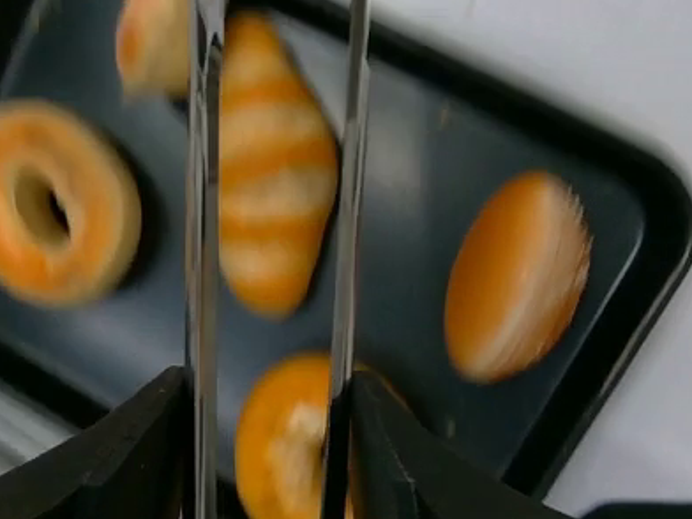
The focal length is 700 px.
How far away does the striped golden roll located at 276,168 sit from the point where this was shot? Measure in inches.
11.6 inches
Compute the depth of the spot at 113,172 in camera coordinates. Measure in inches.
12.2 inches
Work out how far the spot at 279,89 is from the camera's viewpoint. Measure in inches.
11.7 inches
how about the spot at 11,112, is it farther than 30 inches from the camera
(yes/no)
no
